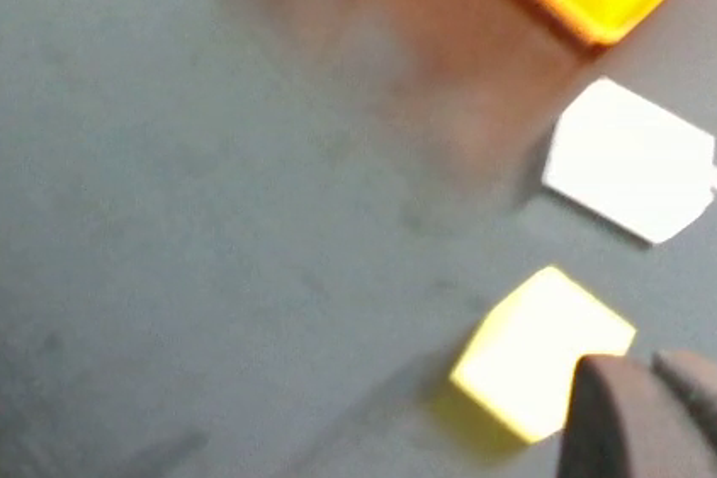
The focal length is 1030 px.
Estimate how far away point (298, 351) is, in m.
0.34
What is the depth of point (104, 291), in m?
0.33
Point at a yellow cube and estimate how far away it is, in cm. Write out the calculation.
Position in the image: (534, 352)
Endpoints: (488, 412), (591, 294)
Size in the image = sqrt((591 - 488)^2 + (412 - 294)^2) = 157 px
Actual size ≈ 5.3 cm
Distance from the camera = focal length * actual size / size in the image = 1030 * 5.3 / 157 = 34.8 cm
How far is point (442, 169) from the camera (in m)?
0.41
